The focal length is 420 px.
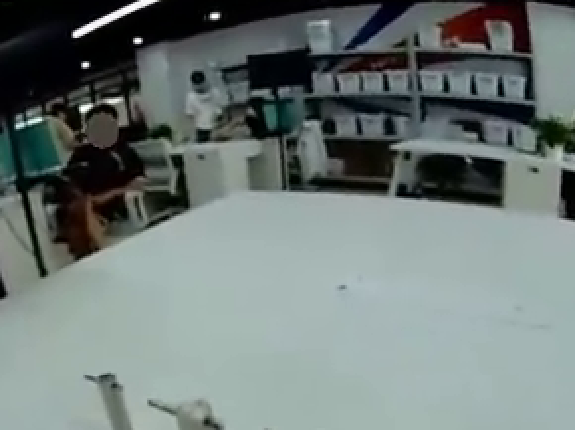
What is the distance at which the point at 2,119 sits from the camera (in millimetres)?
1615

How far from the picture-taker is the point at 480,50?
4623mm

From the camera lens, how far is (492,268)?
0.573 m

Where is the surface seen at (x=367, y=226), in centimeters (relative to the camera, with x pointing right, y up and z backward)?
(15.4, -1.8, -79.9)

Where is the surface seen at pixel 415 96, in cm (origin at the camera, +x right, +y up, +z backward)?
(165.4, 156.8, -508.5)

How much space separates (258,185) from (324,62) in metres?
2.425

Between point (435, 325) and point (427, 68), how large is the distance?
534.3cm

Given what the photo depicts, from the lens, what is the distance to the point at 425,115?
16.858 ft

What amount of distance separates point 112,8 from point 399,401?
5449mm

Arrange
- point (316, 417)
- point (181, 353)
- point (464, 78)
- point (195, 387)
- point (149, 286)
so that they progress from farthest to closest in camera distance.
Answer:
point (464, 78)
point (149, 286)
point (181, 353)
point (195, 387)
point (316, 417)

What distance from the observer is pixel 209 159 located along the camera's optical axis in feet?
11.929

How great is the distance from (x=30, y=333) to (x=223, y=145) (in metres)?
3.353

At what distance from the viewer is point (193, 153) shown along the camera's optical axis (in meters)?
3.684

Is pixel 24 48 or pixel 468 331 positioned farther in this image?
pixel 24 48

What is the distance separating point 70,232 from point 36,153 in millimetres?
586

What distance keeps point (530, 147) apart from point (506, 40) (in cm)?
211.4

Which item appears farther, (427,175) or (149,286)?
(427,175)

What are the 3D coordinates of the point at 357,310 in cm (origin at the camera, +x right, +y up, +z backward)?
(8.0, -10.2, -45.7)

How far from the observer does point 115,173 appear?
2471 millimetres

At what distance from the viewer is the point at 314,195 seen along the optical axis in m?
1.137

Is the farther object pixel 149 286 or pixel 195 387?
pixel 149 286

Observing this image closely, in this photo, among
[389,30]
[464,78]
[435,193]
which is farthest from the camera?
[389,30]

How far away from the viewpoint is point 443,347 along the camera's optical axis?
1.217 feet
